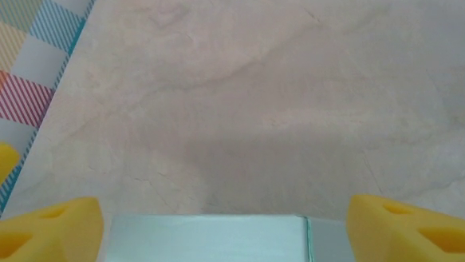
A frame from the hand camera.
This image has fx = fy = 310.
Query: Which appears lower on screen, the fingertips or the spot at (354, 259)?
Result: the spot at (354, 259)
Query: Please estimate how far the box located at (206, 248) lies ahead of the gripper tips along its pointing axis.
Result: 0.048 meters
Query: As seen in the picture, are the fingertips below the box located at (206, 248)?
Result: nope
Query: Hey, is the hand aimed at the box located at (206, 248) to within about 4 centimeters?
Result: nope
